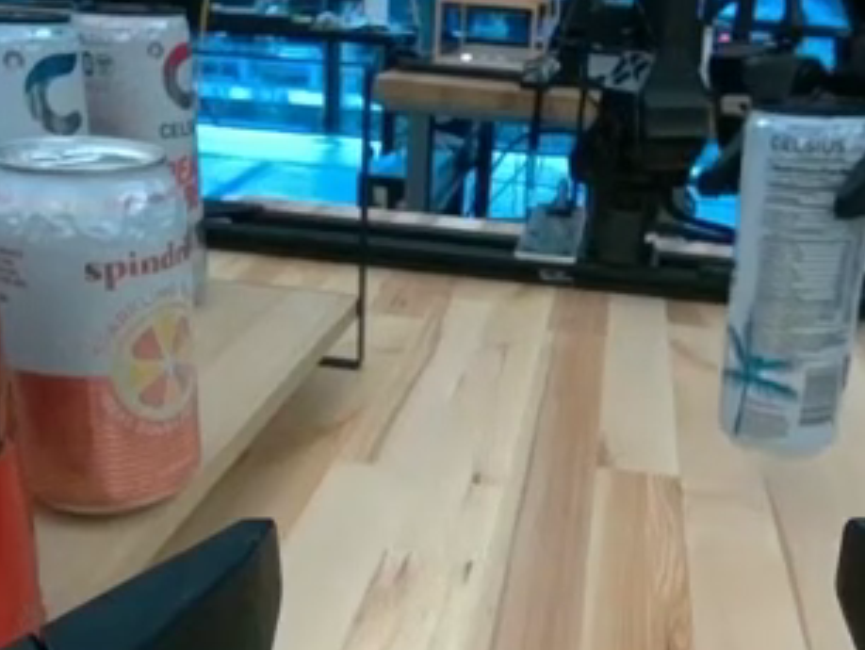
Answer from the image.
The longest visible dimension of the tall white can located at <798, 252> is 14.8 centimeters.
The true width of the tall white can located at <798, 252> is 5.2 centimeters.
